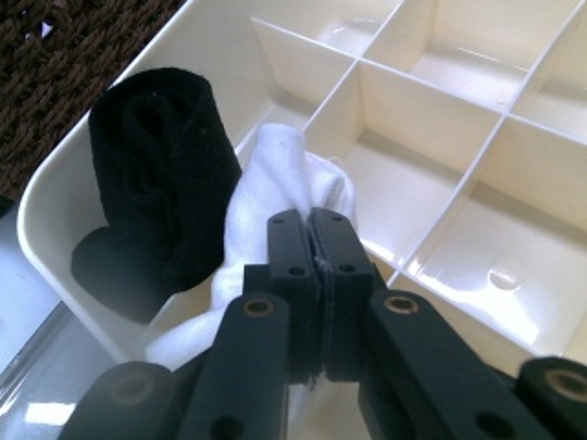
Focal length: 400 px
The distance from the black sock seen at (160, 165) to the white sock seen at (279, 173) is 0.050 meters.
Of the pair the white sock seen at (279, 173) and the black sock seen at (160, 165), the one farther out is the black sock.
The depth of the spot at pixel (424, 68) is 0.203 meters.
From where the picture was taken, the spot at pixel (248, 88) is about 0.199 meters away.
Looking through the camera, the spot at pixel (21, 301) is about 0.209 meters away.
The z-distance from the camera to the spot at pixel (88, 156) is 0.145 meters.
From the viewpoint of this photo, the spot at pixel (123, 197) is 0.133 meters away.
